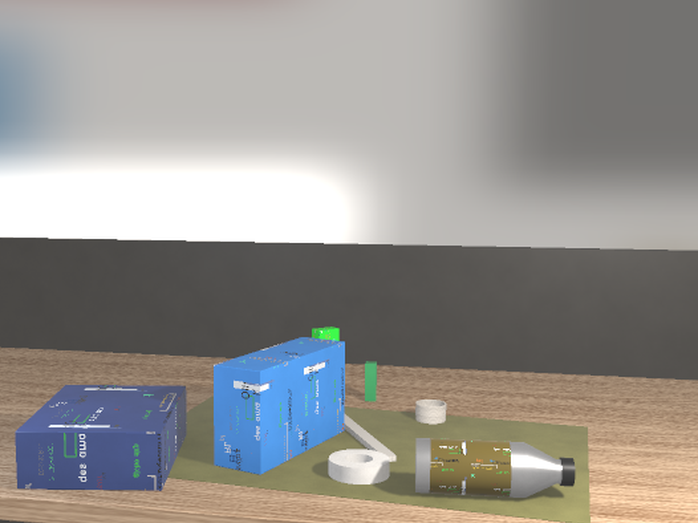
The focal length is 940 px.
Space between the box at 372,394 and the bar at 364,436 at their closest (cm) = 9 centimeters
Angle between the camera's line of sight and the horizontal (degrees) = 6 degrees
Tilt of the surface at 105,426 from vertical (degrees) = 89 degrees
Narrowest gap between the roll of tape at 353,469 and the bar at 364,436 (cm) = 2 centimeters
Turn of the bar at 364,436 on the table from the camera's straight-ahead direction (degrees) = 19 degrees
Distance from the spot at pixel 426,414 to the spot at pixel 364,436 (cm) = 12 centimeters
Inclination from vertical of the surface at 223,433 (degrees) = 0 degrees
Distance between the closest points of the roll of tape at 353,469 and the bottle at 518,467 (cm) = 3 centimeters
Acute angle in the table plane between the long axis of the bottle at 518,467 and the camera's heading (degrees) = 86 degrees
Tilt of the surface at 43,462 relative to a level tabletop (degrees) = 90 degrees
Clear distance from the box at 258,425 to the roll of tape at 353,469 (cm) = 6 centimeters
